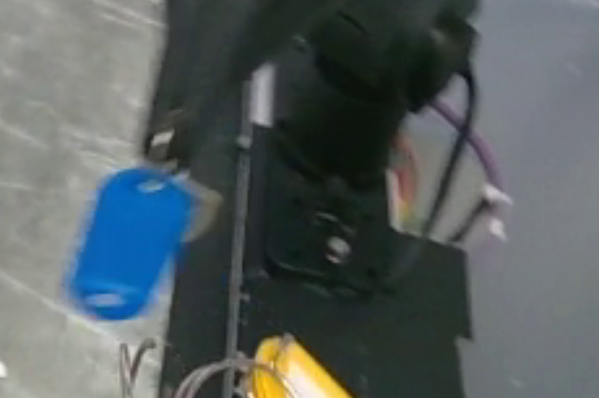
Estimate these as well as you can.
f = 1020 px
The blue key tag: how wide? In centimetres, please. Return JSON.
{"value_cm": 2.0}
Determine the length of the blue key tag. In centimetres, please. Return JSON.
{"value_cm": 3.8}
